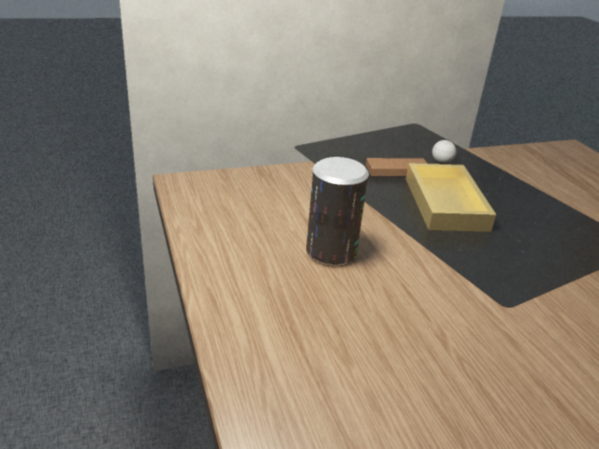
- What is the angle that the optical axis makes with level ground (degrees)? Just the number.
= 32
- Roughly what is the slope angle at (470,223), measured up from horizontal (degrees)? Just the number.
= 90
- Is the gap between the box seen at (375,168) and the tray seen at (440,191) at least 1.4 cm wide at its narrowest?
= no
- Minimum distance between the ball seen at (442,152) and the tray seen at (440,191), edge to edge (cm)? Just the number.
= 4.7
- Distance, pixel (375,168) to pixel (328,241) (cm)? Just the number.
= 27.3
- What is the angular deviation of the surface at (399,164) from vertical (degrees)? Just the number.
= 88
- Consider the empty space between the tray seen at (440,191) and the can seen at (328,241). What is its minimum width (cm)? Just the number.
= 12.3
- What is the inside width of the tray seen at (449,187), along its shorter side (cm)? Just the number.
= 7.4
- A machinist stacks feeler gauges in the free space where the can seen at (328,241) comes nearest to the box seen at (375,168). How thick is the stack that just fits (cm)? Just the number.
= 20.3
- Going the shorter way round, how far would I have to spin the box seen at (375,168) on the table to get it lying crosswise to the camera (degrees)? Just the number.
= 8
